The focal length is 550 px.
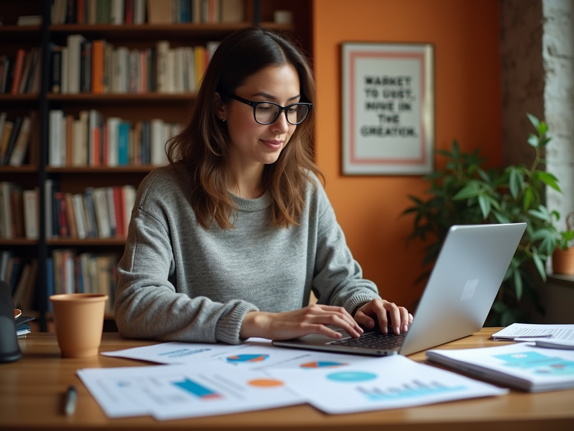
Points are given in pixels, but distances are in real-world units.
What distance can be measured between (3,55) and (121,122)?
868mm

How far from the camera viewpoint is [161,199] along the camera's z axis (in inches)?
54.1

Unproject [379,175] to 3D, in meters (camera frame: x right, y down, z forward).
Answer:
(0.49, -0.21, 2.93)

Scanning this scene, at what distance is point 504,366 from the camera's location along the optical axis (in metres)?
0.82

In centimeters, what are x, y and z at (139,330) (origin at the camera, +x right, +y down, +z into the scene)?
(-29, 23, 109)

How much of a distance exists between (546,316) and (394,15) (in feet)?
5.52

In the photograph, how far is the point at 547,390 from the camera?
2.46 ft

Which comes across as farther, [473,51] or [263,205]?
[473,51]

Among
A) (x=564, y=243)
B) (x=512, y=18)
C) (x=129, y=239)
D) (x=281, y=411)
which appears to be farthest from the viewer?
(x=512, y=18)

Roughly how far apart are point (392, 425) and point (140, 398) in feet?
1.00

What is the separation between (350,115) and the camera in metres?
2.92

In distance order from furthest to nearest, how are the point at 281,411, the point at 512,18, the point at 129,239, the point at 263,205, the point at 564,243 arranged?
the point at 512,18, the point at 564,243, the point at 263,205, the point at 129,239, the point at 281,411

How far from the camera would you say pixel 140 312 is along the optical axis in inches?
43.8

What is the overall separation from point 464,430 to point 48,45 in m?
2.95

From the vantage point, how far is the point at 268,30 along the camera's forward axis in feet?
5.23

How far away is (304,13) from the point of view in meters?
3.26

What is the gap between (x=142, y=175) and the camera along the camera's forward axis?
10.6 feet

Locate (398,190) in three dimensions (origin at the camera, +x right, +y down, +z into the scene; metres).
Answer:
(0.59, -0.13, 2.93)

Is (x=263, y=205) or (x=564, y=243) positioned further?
(x=564, y=243)

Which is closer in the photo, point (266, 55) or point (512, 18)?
point (266, 55)

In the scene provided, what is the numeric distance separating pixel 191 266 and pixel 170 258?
0.09 metres

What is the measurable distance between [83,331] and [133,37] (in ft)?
8.53

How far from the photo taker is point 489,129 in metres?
2.97
